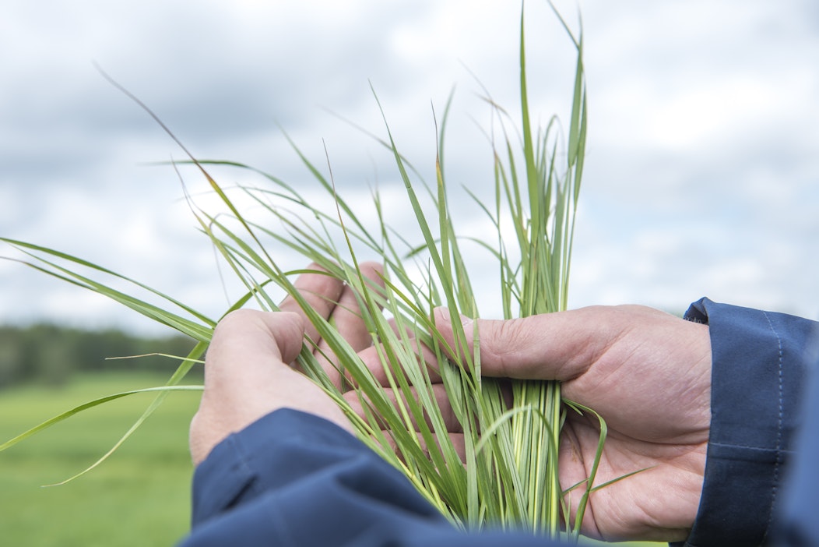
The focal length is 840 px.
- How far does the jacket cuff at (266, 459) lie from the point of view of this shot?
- approximately 46.7 centimeters
